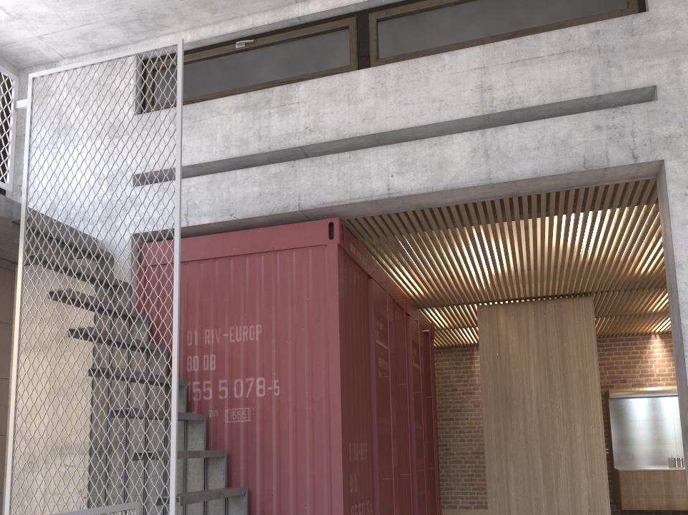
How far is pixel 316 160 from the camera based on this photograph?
5.33 meters

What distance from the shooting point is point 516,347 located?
8191mm

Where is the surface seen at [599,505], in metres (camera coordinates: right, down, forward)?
(3.16, 3.04, 7.34)

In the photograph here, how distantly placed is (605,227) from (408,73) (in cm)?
230

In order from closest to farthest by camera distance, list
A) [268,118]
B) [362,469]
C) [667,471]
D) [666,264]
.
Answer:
[666,264]
[362,469]
[268,118]
[667,471]

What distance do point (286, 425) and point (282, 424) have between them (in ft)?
0.13

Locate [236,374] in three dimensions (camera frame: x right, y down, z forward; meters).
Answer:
(-0.90, 0.97, 5.14)

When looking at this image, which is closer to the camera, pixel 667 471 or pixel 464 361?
pixel 667 471

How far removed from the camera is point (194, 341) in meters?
5.34

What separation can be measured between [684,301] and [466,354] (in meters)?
8.25

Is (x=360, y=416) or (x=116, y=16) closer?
(x=360, y=416)

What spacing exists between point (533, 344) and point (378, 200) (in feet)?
13.4

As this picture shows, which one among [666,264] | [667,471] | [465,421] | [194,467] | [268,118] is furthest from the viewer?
[465,421]

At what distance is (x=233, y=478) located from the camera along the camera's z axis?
16.0ft

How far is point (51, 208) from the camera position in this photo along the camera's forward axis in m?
6.05

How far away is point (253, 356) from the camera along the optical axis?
16.9ft

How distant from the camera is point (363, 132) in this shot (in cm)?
527

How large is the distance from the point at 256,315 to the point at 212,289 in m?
0.49

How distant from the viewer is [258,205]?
538cm

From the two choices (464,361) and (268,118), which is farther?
(464,361)

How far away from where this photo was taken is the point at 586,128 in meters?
4.73

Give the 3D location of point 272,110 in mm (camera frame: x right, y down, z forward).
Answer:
(-606, -1232, 5596)

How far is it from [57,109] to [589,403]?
683cm
